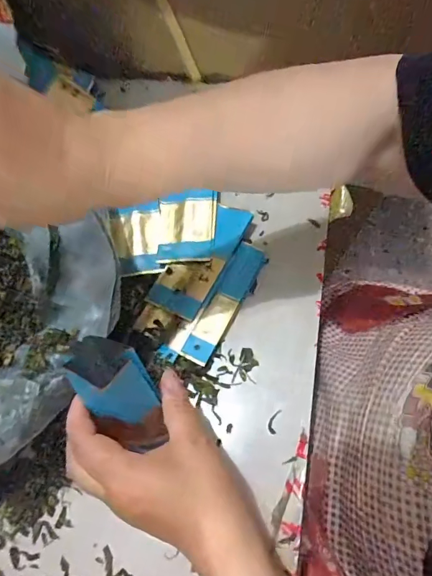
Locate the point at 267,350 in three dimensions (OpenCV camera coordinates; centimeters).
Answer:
(4.7, 5.7, 36.6)

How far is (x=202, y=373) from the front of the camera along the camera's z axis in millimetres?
358

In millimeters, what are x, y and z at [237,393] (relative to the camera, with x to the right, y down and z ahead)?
(19, 92, 350)

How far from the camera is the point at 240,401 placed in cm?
34.7

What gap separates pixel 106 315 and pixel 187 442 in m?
0.106

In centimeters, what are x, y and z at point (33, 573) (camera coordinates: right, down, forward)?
(-14.1, 22.0, 30.5)

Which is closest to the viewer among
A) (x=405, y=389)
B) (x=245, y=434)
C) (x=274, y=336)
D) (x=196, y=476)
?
(x=196, y=476)

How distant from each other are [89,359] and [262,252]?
198 mm

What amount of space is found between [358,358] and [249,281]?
12.8 cm

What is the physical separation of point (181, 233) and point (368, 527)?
0.982ft

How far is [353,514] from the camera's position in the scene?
308mm

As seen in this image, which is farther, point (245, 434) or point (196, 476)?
point (245, 434)

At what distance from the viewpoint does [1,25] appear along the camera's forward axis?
365 millimetres

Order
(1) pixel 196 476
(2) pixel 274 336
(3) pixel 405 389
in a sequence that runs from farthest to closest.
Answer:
(2) pixel 274 336 > (3) pixel 405 389 > (1) pixel 196 476

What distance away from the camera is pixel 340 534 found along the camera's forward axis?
32.2cm

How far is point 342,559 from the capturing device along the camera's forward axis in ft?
1.056

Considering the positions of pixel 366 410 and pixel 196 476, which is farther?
pixel 366 410

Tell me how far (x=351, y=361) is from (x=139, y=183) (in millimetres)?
260

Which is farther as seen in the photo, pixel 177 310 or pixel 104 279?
pixel 177 310

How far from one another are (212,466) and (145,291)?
19.5 cm

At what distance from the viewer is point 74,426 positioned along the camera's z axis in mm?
248

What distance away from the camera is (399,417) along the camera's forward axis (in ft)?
0.958

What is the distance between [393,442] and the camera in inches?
11.36
